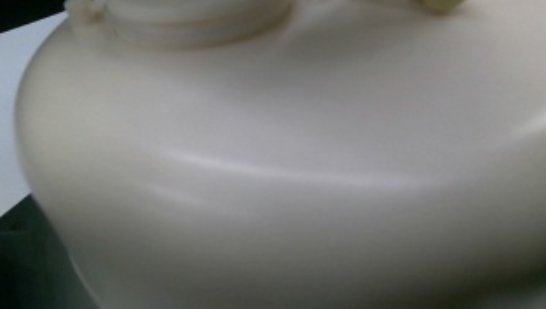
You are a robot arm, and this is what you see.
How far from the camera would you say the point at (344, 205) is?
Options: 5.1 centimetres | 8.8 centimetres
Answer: 5.1 centimetres
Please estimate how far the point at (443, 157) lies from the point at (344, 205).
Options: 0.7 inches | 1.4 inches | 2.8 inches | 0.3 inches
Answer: 0.7 inches
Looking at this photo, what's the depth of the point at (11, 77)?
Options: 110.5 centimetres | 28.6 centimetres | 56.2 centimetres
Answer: 28.6 centimetres
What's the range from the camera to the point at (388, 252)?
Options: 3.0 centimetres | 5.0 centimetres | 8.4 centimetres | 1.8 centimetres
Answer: 5.0 centimetres
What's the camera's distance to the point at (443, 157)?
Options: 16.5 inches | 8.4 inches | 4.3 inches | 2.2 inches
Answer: 2.2 inches
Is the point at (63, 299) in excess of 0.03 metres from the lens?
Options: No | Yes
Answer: Yes
